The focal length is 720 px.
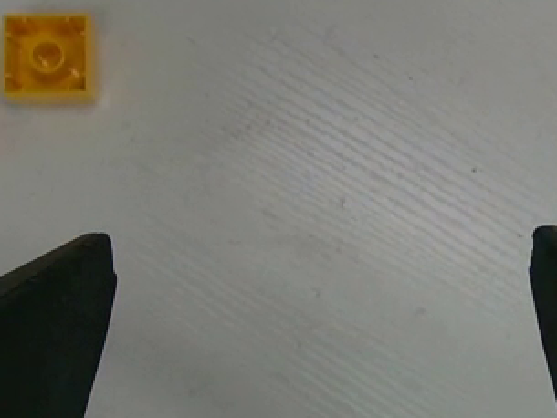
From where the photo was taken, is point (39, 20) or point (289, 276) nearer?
point (39, 20)

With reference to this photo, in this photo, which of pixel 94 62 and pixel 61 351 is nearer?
pixel 61 351

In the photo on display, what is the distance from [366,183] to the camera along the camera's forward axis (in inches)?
12.14

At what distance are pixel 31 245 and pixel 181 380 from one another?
0.080 meters

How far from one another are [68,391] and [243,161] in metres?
0.182

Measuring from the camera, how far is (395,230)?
308mm

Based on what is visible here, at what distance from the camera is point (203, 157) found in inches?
11.95

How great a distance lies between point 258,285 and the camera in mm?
303

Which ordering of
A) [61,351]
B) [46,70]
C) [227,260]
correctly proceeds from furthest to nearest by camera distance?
[227,260], [46,70], [61,351]

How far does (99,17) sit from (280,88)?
8.1cm

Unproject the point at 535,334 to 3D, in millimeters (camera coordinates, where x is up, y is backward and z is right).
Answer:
(-55, -311, 113)

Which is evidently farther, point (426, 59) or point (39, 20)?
point (426, 59)

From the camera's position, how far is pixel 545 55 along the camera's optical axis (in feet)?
1.043

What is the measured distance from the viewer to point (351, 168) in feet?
1.011

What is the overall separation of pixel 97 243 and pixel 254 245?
16.0 cm

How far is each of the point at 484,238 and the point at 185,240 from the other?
0.128m

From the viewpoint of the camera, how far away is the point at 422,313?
307 mm

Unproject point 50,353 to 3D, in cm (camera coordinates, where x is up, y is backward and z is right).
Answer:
(-2.3, -12.3, -3.7)

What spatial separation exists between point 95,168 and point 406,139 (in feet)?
0.428

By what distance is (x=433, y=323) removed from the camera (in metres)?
0.308

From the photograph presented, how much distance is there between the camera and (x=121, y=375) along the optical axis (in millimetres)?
297

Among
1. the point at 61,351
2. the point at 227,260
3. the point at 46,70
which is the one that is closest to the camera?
the point at 61,351

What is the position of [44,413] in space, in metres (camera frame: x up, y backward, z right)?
(-0.032, -0.121, -0.037)
